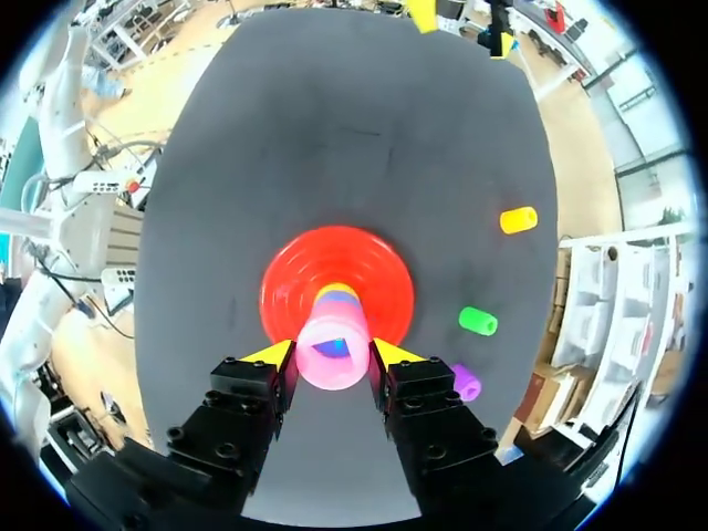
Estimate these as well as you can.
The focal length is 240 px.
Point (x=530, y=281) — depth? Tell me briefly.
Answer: Looks like 10.5 in.
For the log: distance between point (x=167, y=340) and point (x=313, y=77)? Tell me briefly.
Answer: roughly 17.8 in
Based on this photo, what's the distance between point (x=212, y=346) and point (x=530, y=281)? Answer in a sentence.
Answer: I get 18.3 in.
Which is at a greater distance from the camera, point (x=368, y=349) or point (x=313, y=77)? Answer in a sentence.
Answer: The farther one is point (x=313, y=77).
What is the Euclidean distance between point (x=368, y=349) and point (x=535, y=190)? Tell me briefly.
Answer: Looks like 14.7 in.
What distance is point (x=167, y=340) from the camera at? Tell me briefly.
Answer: Approximately 10.6 in.
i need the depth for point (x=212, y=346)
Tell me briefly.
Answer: 10.5 in, roughly.
